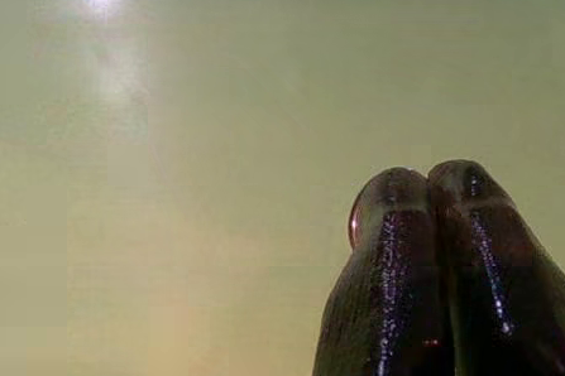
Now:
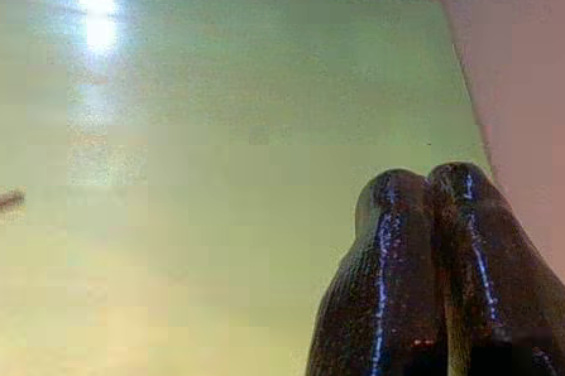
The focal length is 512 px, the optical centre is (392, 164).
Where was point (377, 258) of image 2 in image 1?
on the gripper
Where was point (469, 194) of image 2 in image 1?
on the gripper
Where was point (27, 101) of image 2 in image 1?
out of view
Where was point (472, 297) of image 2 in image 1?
on the gripper
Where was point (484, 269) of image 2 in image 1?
on the gripper
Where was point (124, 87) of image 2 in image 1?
out of view
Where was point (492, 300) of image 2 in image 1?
on the gripper
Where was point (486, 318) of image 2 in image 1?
on the gripper
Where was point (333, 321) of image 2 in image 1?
on the gripper
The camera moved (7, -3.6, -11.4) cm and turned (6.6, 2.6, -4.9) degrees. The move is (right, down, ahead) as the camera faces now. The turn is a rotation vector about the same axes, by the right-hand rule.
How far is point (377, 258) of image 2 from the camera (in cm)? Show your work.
Same point in image 1: it moves with the camera, so can't triangulate
Depth by eye ≈ 6.8 cm
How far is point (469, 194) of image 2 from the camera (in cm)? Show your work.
Same point in image 1: it moves with the camera, so can't triangulate
Depth by eye ≈ 8.3 cm
